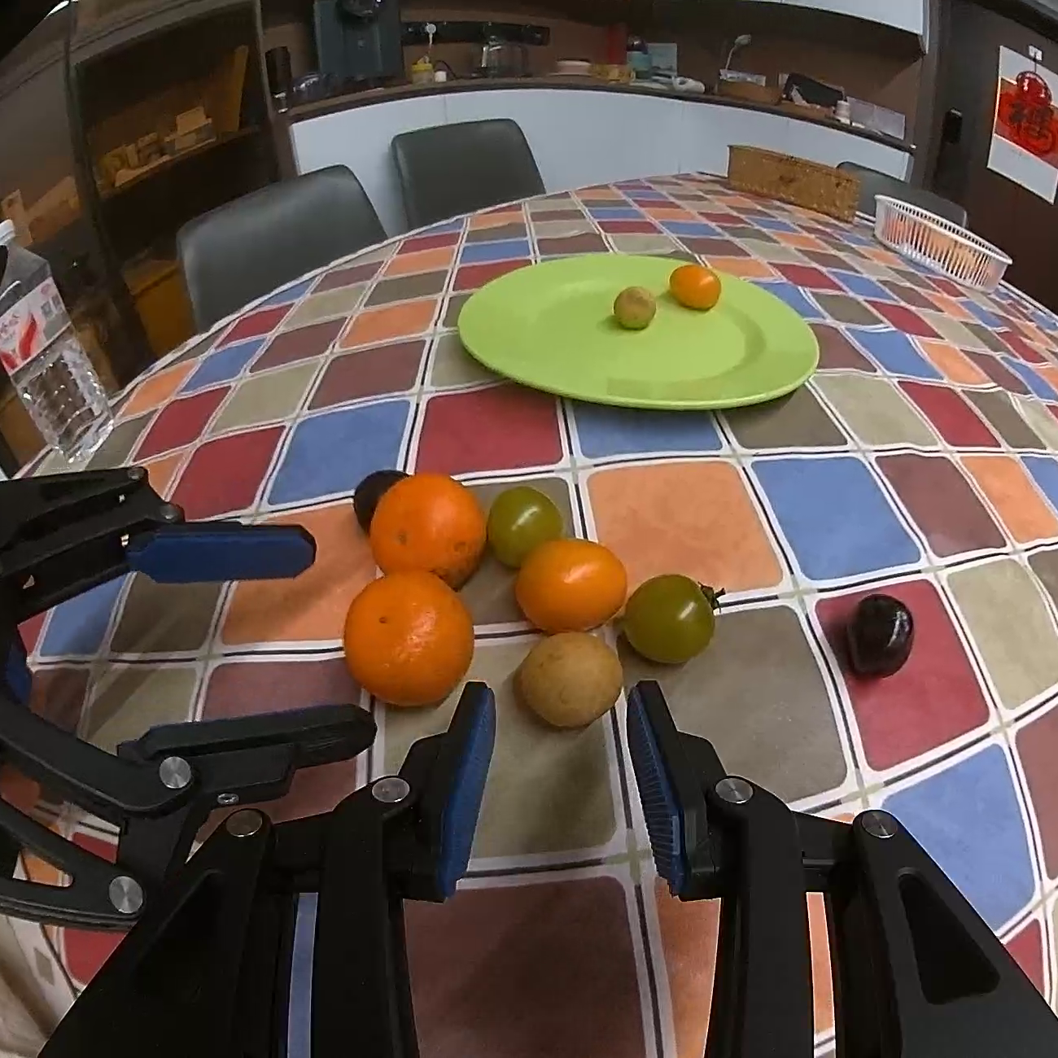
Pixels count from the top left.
Say someone nudges the wicker box near (786, 177) straight away from the middle of the picture. Would it slide right or left?
Answer: Right.
Where, right or left, would the wicker box near (786, 177) be in a left-right mirrored copy of the picture?
Answer: Left.
